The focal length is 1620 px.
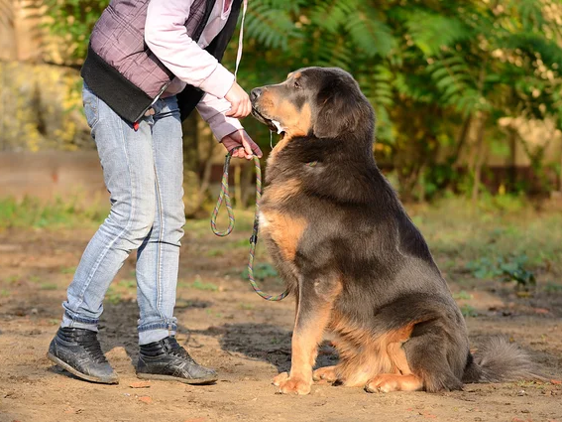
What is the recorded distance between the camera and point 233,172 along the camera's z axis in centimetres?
2395

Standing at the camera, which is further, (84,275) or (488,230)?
(488,230)

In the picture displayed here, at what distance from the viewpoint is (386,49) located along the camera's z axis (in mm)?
19223

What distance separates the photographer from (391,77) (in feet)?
70.6

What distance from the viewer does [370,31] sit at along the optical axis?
19.5m

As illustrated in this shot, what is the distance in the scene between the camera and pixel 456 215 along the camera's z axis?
2174 cm

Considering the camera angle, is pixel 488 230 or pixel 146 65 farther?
pixel 488 230

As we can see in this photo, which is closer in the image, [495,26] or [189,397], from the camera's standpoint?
[189,397]

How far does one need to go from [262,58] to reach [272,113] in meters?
12.1

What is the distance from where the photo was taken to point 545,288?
14.3 meters

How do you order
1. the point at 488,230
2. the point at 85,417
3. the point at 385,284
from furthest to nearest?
1. the point at 488,230
2. the point at 385,284
3. the point at 85,417

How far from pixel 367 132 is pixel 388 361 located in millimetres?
1221

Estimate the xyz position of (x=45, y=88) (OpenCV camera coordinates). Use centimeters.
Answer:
(-320, -165, 2197)

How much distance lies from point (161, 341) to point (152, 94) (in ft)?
4.56

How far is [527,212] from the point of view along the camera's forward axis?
22.7 m

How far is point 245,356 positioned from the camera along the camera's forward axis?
9960 mm

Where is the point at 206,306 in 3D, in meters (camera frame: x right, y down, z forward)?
(-0.60, 0.76, 12.98)

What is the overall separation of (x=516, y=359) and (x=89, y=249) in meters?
2.45

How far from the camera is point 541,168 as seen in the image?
79.6ft

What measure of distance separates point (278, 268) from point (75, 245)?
9.49 meters

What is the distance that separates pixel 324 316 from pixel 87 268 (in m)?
1.23

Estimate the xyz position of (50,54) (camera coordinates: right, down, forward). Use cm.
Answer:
(-310, -210, 2171)

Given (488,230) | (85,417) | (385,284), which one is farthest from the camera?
(488,230)
